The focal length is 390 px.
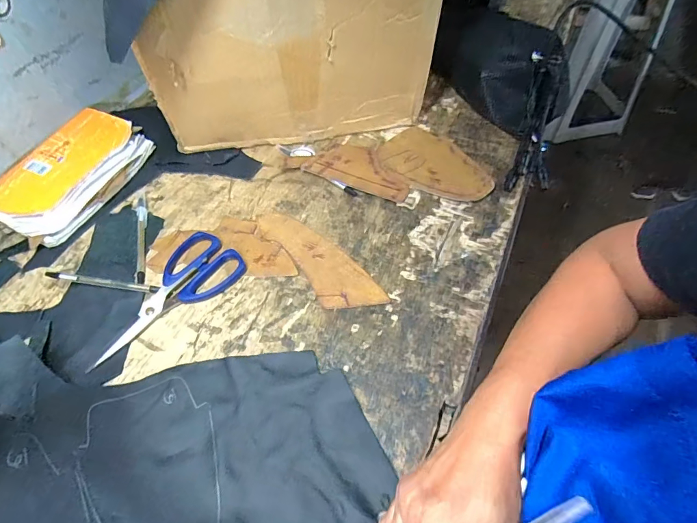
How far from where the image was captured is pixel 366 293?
0.41 meters

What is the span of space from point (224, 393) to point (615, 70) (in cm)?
195.0

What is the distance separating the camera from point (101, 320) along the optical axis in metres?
0.40

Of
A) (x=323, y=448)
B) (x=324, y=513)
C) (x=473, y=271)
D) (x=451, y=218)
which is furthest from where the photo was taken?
(x=451, y=218)

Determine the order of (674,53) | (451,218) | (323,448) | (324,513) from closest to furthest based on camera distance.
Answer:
1. (324,513)
2. (323,448)
3. (451,218)
4. (674,53)

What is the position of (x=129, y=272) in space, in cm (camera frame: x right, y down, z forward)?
(-25.2, 1.3, 43.4)

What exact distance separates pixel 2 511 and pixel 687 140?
2086 millimetres

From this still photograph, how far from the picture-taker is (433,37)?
18.78 inches

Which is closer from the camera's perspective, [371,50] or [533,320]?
[533,320]

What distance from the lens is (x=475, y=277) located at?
427 mm

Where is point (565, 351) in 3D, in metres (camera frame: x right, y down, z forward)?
(0.163, 0.068, 0.313)

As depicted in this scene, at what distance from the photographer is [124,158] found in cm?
51.5

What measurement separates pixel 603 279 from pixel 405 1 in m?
0.34

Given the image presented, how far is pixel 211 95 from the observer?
1.535ft

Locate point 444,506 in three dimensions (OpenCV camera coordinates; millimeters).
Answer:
(58, 150, 246)

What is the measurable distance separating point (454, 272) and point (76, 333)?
1.328 feet

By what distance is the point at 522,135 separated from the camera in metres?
0.54

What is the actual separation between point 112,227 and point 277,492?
371mm

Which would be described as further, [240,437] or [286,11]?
[286,11]

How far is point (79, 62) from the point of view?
549mm

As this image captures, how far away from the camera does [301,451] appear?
0.33 metres

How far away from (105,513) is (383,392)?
0.23 meters

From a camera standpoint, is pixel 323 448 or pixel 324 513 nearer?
pixel 324 513
